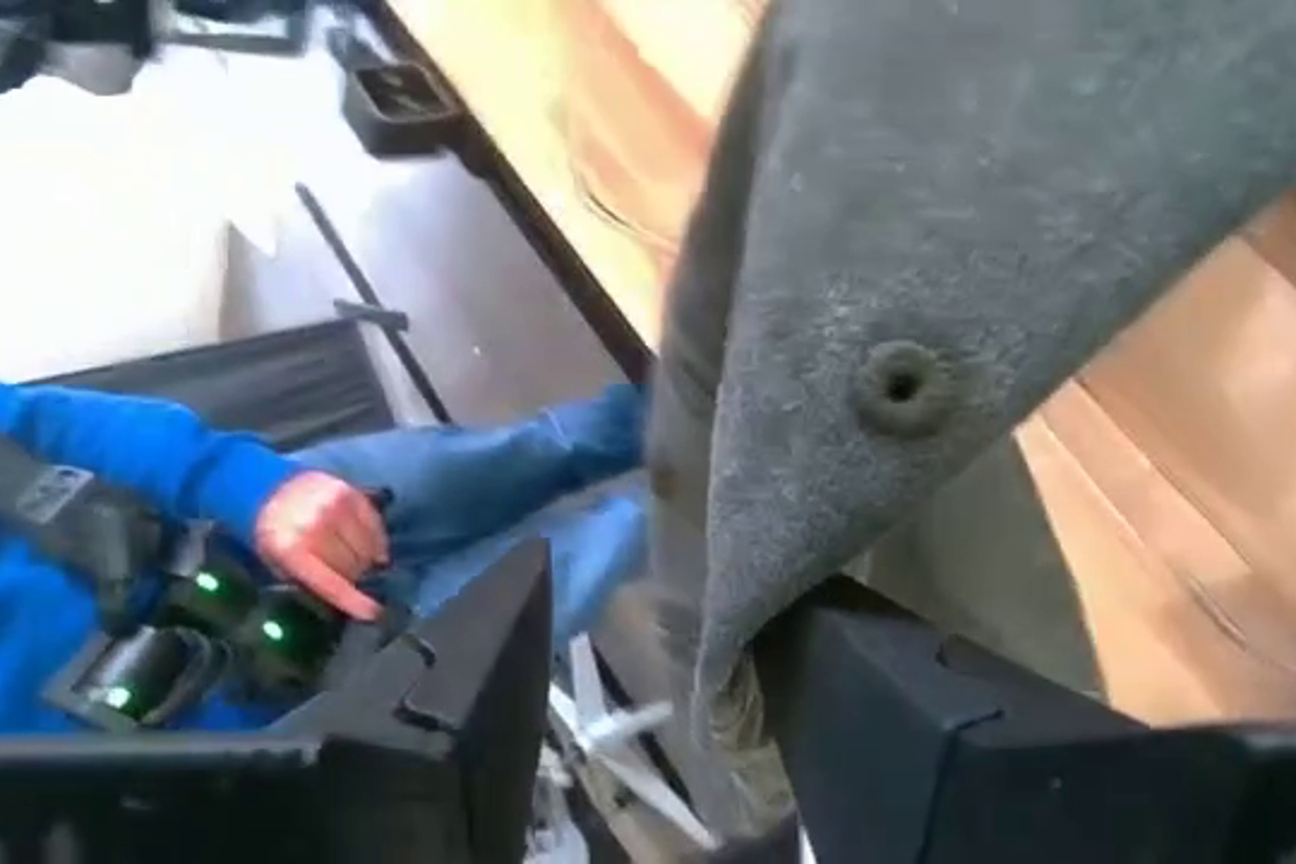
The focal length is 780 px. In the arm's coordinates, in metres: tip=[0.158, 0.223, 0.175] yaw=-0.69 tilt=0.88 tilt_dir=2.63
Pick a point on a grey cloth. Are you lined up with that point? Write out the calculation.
Grey cloth: pixel (992, 157)
Spot straight below the gripper: (1137, 299)
Error right in the image ≈ 0.028 m (as if seen from straight overhead; perspective puts the point's pixel left of the landing spot)
Error up in the image ≈ 0.057 m
Image right, in the arm's axes = (cos(yaw), sin(yaw)) = (cos(-0.69), sin(-0.69)) = (0.771, -0.637)
Image up, in the arm's axes = (-sin(yaw), cos(yaw)) = (0.637, 0.771)
Move = error right × image right + error up × image up = 0.028 × (0.771, -0.637) + 0.057 × (0.637, 0.771) = (0.058, 0.026) m
Goal = tip + move = (0.158, 0.223) + (0.058, 0.026) = (0.216, 0.249) m
Distance to move = √(0.058² + 0.026²) = 0.064 m
Lined up (within 0.02 m)? 0.064 ≥ 0.02, so no
